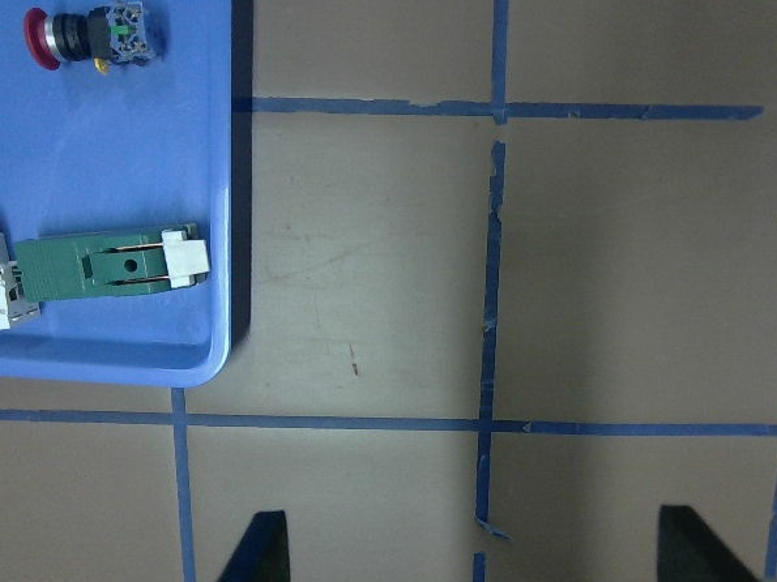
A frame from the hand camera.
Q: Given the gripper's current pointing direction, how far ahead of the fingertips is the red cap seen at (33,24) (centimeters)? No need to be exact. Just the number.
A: 25
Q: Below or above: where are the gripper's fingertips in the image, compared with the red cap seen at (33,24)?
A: Below
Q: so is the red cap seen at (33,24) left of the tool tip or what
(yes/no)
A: Yes
